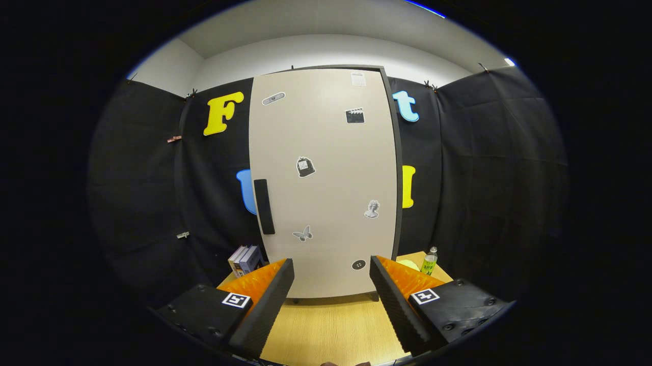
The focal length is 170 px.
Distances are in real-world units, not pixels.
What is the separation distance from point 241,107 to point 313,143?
2.663 ft

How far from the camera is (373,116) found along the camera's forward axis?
1.205ft

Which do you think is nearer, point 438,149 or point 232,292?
point 232,292

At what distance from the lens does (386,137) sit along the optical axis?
37.4 cm

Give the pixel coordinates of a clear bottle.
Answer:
(429, 261)

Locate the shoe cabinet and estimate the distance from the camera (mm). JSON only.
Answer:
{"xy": [326, 178], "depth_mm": 393}

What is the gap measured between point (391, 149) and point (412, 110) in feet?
2.567

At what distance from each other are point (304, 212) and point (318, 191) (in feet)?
0.225

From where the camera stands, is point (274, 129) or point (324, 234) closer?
point (274, 129)

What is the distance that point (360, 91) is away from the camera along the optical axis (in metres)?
0.357

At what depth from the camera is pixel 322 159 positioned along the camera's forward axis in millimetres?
386

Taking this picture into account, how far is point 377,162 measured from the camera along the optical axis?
1.267 ft

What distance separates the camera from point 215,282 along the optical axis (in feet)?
2.781

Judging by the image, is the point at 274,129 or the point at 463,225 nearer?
the point at 274,129

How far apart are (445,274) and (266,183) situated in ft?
2.844

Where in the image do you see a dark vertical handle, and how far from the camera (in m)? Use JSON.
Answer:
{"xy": [264, 206], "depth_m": 0.387}

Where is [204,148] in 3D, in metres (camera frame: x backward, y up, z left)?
(-0.831, 0.306, 0.820)

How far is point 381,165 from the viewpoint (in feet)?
1.270

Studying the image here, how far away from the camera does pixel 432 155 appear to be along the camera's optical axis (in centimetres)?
91.0

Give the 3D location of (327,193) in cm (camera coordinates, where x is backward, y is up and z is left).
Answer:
(-39.9, -1.1, 0.6)

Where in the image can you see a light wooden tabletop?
(331, 330)
